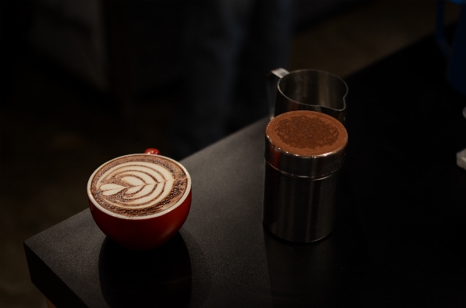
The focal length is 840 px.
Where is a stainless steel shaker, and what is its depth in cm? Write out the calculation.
Location: (303, 174)
Edge pixels: (295, 240), (307, 110)
Size in the image = √((307 − 295)² + (240 − 110)²) = 131 px
Real size ≈ 11.8 cm
Depth = focal length × real size ÷ size in the image = 840 × 11.8 ÷ 131 = 75.7 cm
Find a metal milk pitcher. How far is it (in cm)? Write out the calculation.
Location: (306, 93)
Edge pixels: (267, 87), (345, 96)
Size in the image = √((345 − 267)² + (96 − 87)²) = 79 px
Real size ≈ 8.1 cm
Depth = focal length × real size ÷ size in the image = 840 × 8.1 ÷ 79 = 86.1 cm
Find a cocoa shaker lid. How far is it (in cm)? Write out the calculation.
Location: (305, 143)
Edge pixels: (265, 140), (345, 147)
Size in the image = √((345 − 265)² + (147 − 140)²) = 80 px
Real size ≈ 7.2 cm
Depth = focal length × real size ÷ size in the image = 840 × 7.2 ÷ 80 = 75.6 cm
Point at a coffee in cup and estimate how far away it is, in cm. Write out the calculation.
Location: (140, 199)
Edge pixels: (89, 204), (190, 194)
Size in the image = √((190 − 89)² + (204 − 194)²) = 101 px
Real size ≈ 9.1 cm
Depth = focal length × real size ÷ size in the image = 840 × 9.1 ÷ 101 = 75.7 cm
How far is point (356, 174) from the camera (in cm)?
88.5
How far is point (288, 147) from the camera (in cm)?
74.2
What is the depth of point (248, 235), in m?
0.80
